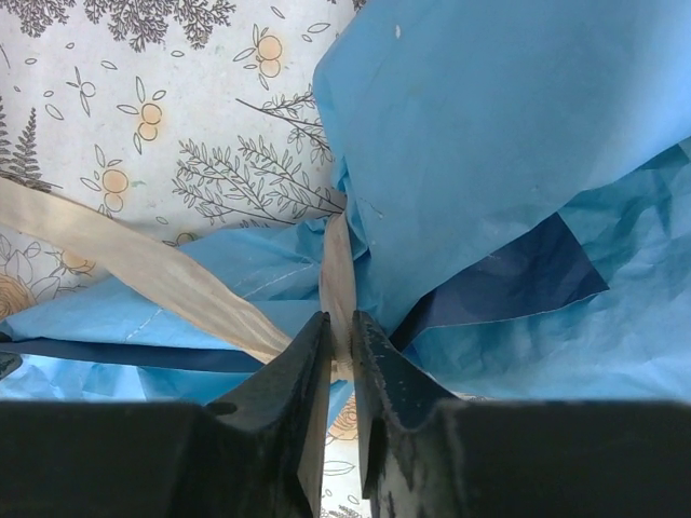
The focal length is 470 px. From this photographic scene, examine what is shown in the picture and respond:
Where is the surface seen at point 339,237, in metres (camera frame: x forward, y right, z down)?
(0.164, -0.002, -0.007)

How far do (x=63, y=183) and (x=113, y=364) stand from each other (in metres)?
0.090

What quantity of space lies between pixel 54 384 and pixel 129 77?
0.499 ft

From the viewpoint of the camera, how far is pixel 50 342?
0.667 ft

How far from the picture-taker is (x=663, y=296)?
11.7 centimetres

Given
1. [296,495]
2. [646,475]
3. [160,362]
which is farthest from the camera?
[160,362]

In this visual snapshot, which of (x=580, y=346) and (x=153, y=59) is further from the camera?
(x=153, y=59)

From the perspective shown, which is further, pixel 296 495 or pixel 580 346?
pixel 580 346

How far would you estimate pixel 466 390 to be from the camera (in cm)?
12.8

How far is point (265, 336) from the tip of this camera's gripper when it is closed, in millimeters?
33

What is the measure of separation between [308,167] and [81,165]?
0.108 m

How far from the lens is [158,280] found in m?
0.194

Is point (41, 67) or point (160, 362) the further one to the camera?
point (41, 67)

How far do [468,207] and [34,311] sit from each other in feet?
0.639

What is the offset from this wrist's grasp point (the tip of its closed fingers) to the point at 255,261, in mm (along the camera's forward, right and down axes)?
(45, -36, -19)

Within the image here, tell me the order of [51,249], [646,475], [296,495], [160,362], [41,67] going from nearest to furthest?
[646,475] < [296,495] < [160,362] < [41,67] < [51,249]

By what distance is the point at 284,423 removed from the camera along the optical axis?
6.3 cm

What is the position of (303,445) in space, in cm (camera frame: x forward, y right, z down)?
(7.8, -0.7, 3.1)

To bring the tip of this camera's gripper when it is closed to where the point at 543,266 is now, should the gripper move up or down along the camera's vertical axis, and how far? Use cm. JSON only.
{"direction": "up", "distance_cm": 1.8}

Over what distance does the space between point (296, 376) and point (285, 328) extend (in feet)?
0.254

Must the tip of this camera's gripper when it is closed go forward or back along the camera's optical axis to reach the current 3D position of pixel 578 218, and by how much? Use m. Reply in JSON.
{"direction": "back", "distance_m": 0.020}

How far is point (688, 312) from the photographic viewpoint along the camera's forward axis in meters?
0.115

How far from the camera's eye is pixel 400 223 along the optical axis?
14.0 cm

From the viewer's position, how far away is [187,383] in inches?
7.72

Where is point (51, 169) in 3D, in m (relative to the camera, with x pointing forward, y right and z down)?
(0.219, -0.140, -0.042)

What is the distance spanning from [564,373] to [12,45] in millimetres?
257

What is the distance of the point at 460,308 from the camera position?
12.8cm
